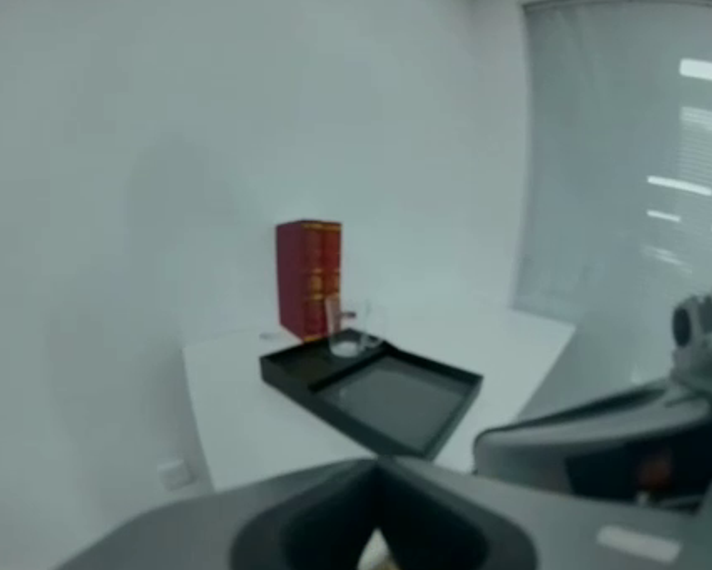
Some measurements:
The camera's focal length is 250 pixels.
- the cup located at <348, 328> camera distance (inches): 17
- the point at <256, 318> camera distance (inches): 25
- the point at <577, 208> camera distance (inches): 32
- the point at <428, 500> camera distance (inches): 2
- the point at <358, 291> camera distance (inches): 33
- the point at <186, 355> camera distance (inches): 19
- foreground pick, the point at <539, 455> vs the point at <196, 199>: point at <539, 455>
